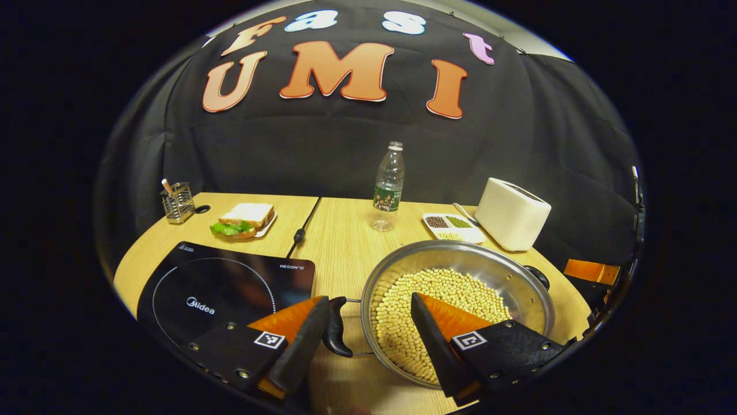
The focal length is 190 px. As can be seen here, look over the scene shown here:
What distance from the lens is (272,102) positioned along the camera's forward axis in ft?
1.574

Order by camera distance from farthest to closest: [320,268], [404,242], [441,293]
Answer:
[404,242], [320,268], [441,293]

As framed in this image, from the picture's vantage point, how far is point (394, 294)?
23.2 cm

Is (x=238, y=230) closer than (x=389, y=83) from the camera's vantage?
Yes

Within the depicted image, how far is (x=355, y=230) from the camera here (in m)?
0.447

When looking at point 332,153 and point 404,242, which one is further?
point 332,153

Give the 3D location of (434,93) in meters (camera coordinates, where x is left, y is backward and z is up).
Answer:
(-0.238, -0.514, 0.480)

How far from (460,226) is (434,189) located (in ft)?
0.999

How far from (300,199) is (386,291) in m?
0.463

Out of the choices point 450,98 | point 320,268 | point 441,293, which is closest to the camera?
point 441,293

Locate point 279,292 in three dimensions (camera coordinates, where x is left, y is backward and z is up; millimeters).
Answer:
(113, -191, -120)

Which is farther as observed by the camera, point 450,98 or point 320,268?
point 450,98

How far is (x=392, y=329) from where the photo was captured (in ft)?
0.577

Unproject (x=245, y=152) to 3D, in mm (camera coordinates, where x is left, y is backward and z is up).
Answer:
(479, -566, 250)

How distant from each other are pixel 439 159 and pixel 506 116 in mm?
442

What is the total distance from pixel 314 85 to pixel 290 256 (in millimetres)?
606

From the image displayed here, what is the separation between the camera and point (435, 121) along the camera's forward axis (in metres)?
0.577

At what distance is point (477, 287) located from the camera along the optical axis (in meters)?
0.254

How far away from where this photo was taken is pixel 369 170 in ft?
2.186

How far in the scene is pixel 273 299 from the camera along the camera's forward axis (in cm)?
17.8

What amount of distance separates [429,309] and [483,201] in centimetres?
50.9

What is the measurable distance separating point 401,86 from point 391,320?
0.713m

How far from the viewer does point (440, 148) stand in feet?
2.090
